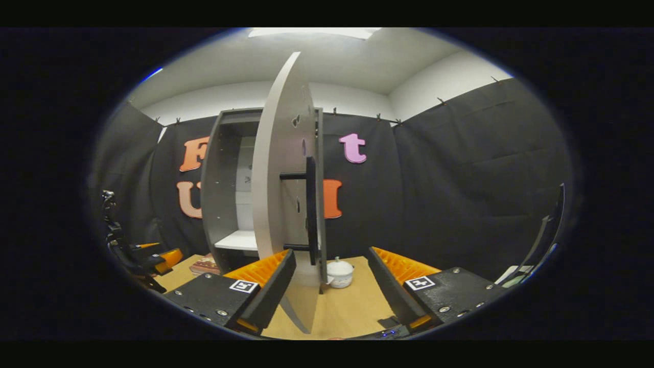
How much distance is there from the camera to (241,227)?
723 millimetres

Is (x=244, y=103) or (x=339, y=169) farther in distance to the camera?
(x=244, y=103)

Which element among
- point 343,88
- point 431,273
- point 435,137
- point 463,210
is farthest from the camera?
point 343,88

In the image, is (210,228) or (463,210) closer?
(210,228)

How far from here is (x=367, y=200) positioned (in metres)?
1.112

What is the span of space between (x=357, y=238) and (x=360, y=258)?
0.161 metres

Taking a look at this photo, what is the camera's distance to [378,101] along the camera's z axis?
2.115 m

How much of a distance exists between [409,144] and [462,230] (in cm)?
83.8

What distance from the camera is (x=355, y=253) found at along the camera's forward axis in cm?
104.3

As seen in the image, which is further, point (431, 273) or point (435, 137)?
point (435, 137)

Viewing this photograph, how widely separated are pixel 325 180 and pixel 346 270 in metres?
0.648

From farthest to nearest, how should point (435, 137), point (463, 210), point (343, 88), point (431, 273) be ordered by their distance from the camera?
point (343, 88) > point (435, 137) > point (463, 210) > point (431, 273)

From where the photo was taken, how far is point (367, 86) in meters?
2.006

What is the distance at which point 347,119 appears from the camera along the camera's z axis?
1227mm

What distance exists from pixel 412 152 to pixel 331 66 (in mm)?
1634

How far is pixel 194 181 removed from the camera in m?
0.772

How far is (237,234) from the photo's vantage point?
2.084 ft

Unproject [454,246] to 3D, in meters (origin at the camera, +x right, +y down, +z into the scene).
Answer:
(0.747, 0.388, 0.686)

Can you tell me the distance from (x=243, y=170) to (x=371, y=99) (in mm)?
2243

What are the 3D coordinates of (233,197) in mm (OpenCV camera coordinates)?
(-459, 52, 693)

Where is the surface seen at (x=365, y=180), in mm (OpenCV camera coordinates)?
(268, -60, 1135)

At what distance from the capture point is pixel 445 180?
2.705 ft

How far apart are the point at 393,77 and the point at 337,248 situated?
2.546 metres
